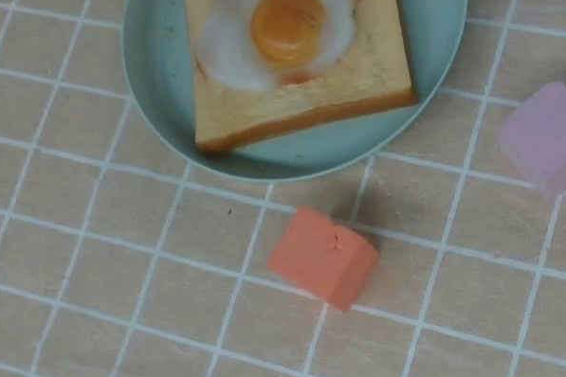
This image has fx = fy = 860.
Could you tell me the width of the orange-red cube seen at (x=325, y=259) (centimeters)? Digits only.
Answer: 4.6
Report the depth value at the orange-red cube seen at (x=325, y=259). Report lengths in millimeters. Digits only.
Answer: 395
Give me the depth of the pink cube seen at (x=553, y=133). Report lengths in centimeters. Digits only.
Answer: 38.4
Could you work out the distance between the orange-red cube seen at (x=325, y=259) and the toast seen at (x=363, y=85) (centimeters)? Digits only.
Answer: 9.4
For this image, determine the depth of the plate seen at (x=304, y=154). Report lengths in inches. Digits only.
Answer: 17.5
